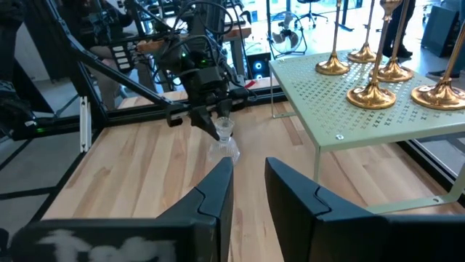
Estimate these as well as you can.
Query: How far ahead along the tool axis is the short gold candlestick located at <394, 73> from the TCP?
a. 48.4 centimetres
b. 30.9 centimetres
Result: b
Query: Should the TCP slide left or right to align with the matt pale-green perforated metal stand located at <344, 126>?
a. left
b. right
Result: b
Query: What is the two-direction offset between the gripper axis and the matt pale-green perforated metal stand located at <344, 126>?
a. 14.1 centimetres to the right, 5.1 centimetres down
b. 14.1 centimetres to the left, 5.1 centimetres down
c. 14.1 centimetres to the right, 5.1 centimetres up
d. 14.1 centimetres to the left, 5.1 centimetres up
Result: a
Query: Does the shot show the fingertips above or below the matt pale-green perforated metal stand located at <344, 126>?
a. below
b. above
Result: a
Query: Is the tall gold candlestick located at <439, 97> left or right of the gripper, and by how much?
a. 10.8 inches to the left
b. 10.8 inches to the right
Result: b
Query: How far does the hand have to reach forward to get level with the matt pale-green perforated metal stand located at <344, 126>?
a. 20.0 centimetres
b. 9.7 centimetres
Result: a
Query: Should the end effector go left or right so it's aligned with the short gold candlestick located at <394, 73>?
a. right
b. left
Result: a
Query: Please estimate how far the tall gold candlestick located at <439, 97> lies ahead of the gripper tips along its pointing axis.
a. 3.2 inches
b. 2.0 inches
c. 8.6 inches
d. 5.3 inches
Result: c
